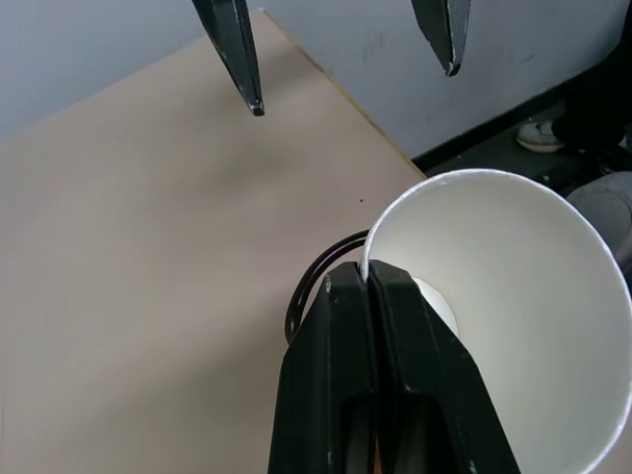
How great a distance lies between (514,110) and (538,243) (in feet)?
3.815

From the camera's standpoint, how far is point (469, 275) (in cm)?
13.9

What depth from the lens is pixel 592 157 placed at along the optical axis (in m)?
1.015

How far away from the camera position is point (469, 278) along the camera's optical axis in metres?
0.139

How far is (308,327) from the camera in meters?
0.070

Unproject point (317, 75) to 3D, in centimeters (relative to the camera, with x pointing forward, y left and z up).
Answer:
(44.4, -0.1, 17.4)

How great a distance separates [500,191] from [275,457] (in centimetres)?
8.1

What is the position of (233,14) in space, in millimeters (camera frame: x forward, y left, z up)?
(112, 22, 61)

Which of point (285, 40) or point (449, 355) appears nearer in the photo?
point (449, 355)

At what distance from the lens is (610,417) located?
0.283 feet

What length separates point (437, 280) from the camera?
15.1 centimetres

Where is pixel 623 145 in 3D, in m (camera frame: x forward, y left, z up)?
(1.028, -0.778, 0.233)

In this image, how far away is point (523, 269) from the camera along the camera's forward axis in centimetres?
11.8

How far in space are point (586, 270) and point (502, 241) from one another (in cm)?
2.3

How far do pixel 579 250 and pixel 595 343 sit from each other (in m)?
0.023

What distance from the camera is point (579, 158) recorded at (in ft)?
3.367

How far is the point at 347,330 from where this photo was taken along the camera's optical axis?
0.216ft

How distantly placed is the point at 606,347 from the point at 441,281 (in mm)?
62
